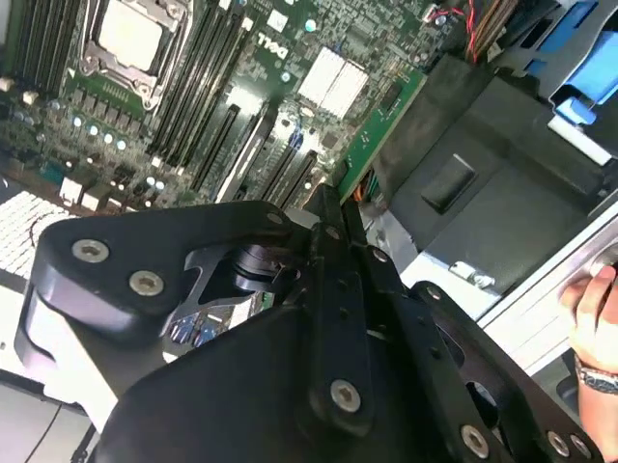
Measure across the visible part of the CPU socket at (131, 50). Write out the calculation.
Actual size: about 7.8 cm
Opposite edges: (83, 44), (178, 56)
Apparent size = sqrt((178 - 83)^2 + (56 - 44)^2) = 96 px
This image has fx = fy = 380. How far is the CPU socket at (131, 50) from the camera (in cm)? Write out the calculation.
Depth = focal length * actual size / apparent size = 380 * 7.8 / 96 = 30.9 cm
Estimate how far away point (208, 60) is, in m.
0.312
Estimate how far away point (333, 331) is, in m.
0.079
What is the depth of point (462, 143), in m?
0.215
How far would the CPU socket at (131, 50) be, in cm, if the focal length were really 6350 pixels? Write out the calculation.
Depth = focal length * actual size / apparent size = 6350 * 7.8 / 96 = 515.9 cm
